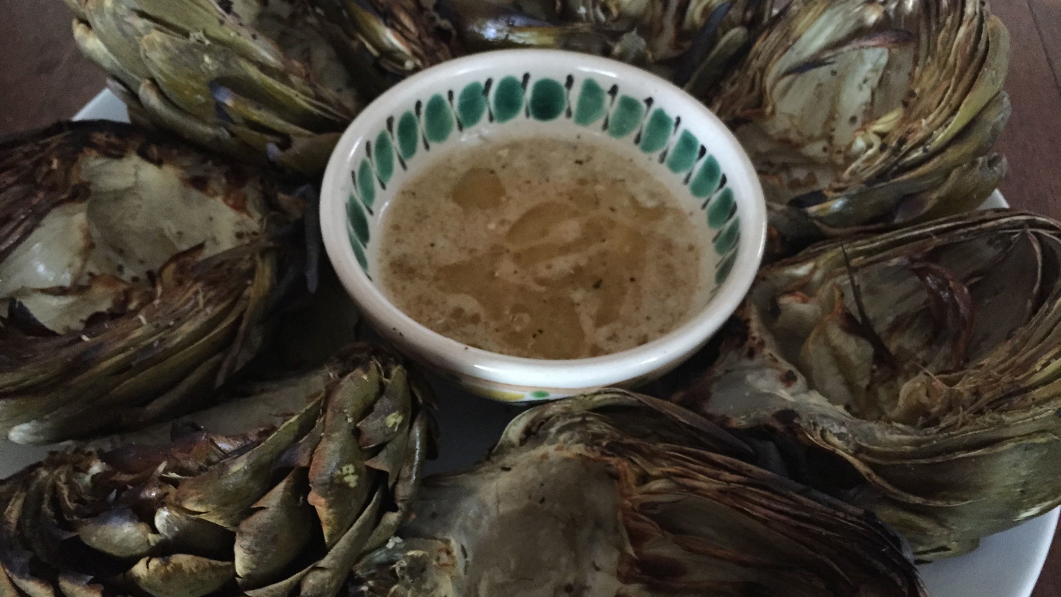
The distance from the camera to the white ceramic bowl at pixel (560, 114) is 34 centimeters.
Between pixel (412, 349) and the artichoke leaf at pixel (343, 457), the object deeper in the scene is pixel (412, 349).
The image puts the bowl rim at pixel (514, 365) at a depth of 27 centimeters.
Of pixel (1049, 384) and pixel (695, 171), the one farther from the camera is pixel (695, 171).
The distance of the bowl rim at pixel (514, 365) from pixel (644, 108) is about 10 centimeters.
